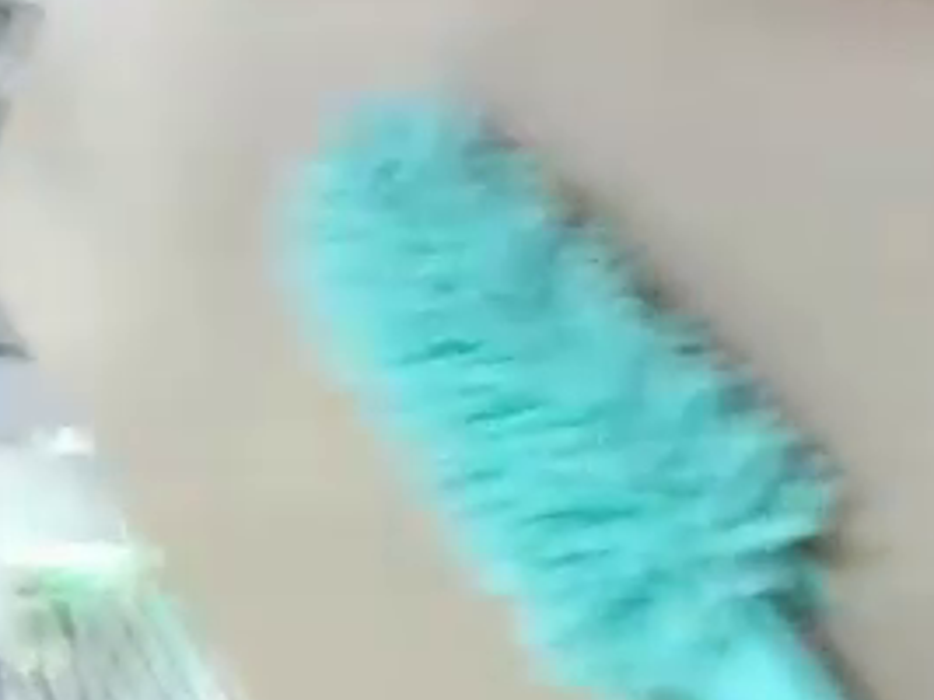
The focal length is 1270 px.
Q1. I'm about to grab the fluffy blue duster at x=617, y=481. How wide is it?
(a) 0.062 metres
(b) 0.036 metres
(c) 0.177 metres
(d) 0.105 metres
A1. d

Q2. Now find how far the teal duster handle at x=774, y=694 is from the fluffy blue duster at x=617, y=481.
(a) 0.122 metres
(b) 0.085 metres
A2. b

Q3. Camera-to-fluffy blue duster at x=617, y=481 range?
(a) 0.392 metres
(b) 0.187 metres
A3. a

Q4. How far does the camera sit from the teal duster handle?
(a) 0.533 metres
(b) 0.352 metres
A4. b

